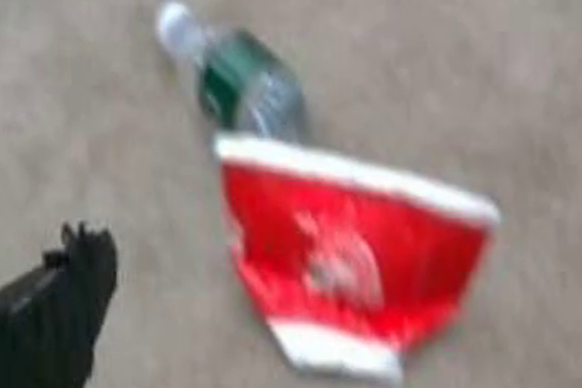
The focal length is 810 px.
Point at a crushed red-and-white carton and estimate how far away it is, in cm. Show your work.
Location: (355, 255)
Edge pixels: (233, 238), (461, 299)
Apparent span = sqrt((461 - 233)**2 + (299 - 238)**2) = 236 px
Actual span ~ 13.7 cm
Depth = focal length * actual span / apparent span = 810 * 13.7 / 236 = 47.0 cm
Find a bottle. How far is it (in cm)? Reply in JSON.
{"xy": [250, 94], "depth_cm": 54.6}
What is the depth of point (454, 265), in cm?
46.7
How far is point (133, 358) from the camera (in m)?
0.47
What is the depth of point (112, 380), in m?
0.46
